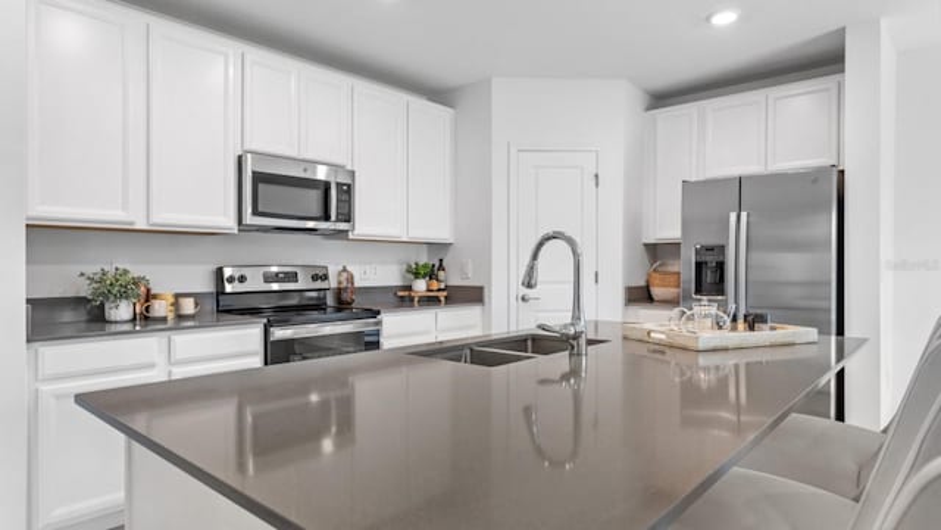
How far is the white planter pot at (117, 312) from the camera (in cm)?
256.6
